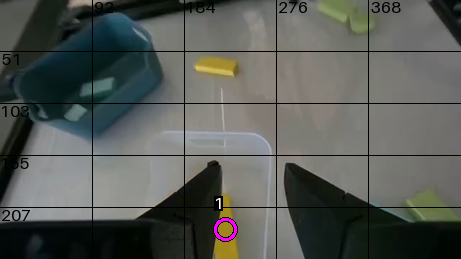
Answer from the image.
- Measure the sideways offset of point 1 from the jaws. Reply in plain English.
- The lateral move that lines the hand up with point 1 is 1.8 cm to the left.
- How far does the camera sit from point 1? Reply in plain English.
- The depth at point 1 is 26.4 cm.
